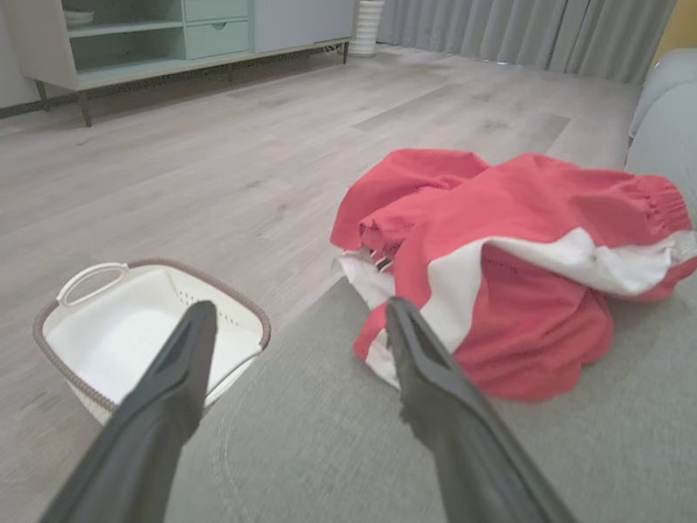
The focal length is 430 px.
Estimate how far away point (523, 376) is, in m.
0.226
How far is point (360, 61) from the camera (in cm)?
301.8
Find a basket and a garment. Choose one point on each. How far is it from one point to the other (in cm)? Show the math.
Basket: pixel (102, 332), depth ≈ 64.7 cm
Garment: pixel (504, 241), depth ≈ 21.0 cm
Difference across the image ≈ 41.1 cm
Depth difference = 64.7 − 21.0 = 43.7 cm
Distance = √(difference across the image² + depth difference²) = √(41.1² + 43.7²) = 60.0 cm
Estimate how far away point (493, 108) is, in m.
2.166
